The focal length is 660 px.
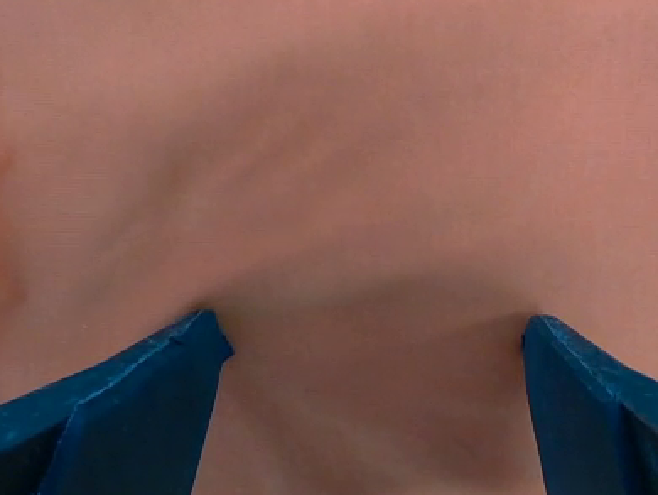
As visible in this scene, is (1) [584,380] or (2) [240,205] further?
(2) [240,205]

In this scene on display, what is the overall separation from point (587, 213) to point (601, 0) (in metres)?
0.05

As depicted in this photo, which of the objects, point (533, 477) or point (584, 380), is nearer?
point (584, 380)

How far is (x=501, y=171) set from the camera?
0.14m

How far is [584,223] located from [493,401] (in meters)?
0.05

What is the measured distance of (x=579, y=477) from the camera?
0.10m

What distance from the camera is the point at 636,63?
0.454ft

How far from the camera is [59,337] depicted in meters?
0.16

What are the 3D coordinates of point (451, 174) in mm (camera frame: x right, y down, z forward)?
(27, -16, 144)

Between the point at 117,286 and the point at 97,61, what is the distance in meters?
0.05

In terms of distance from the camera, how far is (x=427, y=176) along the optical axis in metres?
0.14

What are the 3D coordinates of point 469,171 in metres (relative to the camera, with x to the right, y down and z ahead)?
(0.031, -0.017, 0.144)

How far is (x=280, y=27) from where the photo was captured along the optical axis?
14.1cm

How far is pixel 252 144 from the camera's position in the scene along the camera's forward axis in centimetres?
14.4

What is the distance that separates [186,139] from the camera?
0.470 feet

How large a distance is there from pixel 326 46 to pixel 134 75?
0.04 m

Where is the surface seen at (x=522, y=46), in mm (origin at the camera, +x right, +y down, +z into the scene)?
(42, -43, 140)

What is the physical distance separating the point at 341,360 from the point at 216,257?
37mm

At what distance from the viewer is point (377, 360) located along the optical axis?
0.499 feet

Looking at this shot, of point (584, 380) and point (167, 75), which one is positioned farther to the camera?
point (167, 75)

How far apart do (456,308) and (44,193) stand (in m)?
0.09
